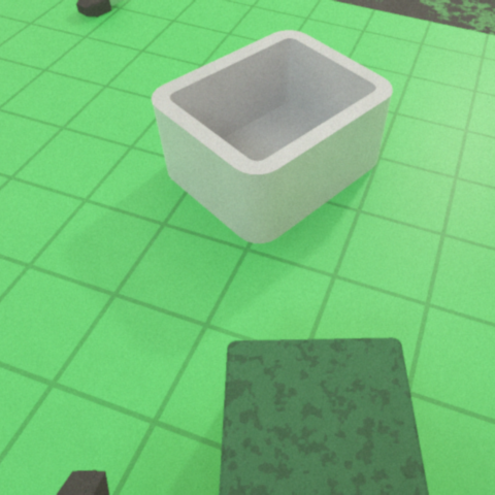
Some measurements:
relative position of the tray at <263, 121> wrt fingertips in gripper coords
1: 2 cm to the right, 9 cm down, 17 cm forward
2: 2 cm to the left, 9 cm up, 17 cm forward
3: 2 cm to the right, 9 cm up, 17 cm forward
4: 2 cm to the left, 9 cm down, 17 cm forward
2: 2 cm to the left, 9 cm up, 17 cm forward
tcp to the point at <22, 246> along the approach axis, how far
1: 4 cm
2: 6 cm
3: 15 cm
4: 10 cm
4: 10 cm
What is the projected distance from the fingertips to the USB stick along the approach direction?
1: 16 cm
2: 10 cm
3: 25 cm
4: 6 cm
3: 25 cm
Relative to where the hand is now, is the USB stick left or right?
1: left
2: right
1: left
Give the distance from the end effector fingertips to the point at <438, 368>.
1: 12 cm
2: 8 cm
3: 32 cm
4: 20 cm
2: 8 cm
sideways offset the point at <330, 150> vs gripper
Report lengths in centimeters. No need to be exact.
1 cm to the right
